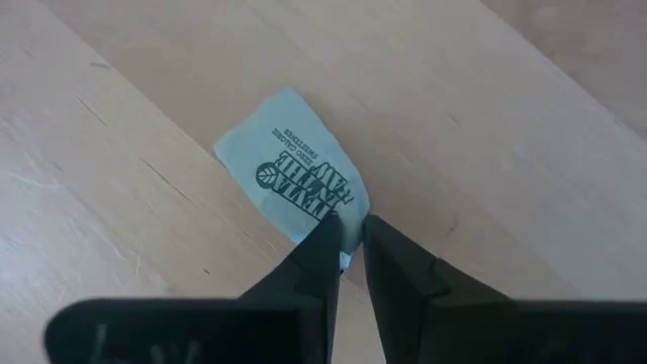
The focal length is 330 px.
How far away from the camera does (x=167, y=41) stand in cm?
10.9

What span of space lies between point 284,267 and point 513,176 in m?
0.076

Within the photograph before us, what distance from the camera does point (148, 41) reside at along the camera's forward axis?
11.0 cm

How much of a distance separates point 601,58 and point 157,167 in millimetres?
143

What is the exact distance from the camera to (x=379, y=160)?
0.343 ft

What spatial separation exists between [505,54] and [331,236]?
75 millimetres

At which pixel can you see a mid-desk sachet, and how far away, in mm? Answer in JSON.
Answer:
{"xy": [294, 169], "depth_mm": 108}

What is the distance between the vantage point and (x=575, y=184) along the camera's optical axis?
9.8cm

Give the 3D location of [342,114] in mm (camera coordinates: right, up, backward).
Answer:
(6, 22, -105)

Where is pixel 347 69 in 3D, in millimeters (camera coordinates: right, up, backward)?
(7, 36, -104)

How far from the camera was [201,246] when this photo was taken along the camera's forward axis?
4.48 inches

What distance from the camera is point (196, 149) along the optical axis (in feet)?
0.365

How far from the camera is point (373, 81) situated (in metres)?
0.103

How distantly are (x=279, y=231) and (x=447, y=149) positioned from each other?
6.0 cm

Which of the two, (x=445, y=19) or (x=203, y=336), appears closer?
(x=203, y=336)

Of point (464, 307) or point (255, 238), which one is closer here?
point (464, 307)

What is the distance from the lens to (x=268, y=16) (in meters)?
0.105

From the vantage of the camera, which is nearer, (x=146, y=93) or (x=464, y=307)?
(x=464, y=307)
